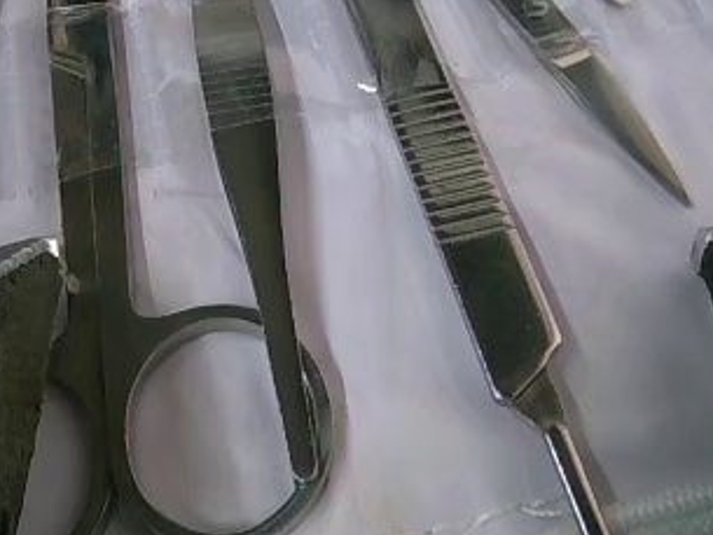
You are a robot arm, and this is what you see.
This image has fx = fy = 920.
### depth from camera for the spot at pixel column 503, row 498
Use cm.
~9.3 cm.

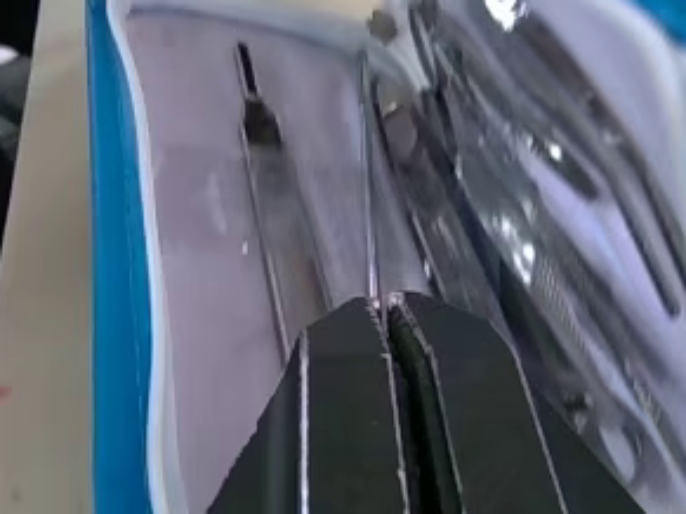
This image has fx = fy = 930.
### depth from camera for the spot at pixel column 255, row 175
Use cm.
~19.5 cm.

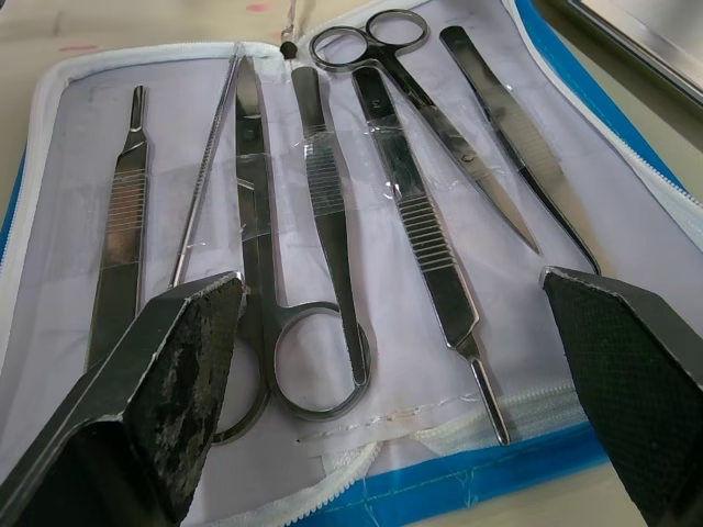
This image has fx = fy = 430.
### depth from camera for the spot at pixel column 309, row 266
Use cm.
~11.1 cm.

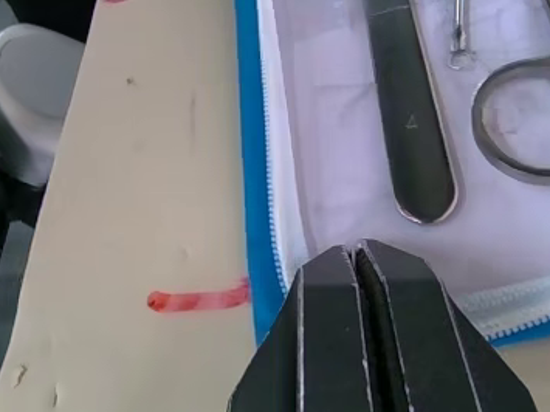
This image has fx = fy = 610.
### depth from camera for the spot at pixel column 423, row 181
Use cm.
~10.7 cm.

